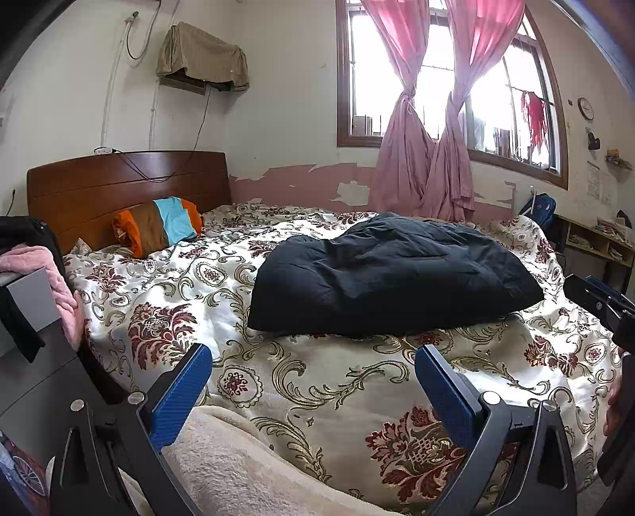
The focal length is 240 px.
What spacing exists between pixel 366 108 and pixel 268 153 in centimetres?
78.6

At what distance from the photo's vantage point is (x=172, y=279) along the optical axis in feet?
1.605

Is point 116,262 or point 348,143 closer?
point 116,262

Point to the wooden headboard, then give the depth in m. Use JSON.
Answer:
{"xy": [127, 186], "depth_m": 0.914}

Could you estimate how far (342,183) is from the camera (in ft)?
5.125

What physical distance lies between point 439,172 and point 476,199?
319 millimetres

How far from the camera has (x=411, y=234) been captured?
42.2cm

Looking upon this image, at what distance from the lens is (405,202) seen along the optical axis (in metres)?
1.419

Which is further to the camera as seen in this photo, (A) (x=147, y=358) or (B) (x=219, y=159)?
(B) (x=219, y=159)

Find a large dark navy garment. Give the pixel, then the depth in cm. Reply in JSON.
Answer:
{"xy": [389, 273], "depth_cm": 35.5}

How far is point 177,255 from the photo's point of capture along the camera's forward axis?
0.887 m

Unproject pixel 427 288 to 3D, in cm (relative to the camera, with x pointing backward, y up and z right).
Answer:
(-34.0, -1.8, 17.1)

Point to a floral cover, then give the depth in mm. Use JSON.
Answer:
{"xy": [317, 397], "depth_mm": 285}

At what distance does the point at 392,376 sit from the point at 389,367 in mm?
13

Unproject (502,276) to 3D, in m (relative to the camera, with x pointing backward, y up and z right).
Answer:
(-0.349, 0.000, 0.343)

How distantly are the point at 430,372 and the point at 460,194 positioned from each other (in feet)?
5.034

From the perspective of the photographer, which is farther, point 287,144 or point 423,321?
point 287,144

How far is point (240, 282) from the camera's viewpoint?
1.705 ft

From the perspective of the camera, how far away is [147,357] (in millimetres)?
305

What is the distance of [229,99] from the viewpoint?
4.995 feet

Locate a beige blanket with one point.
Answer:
(237,468)
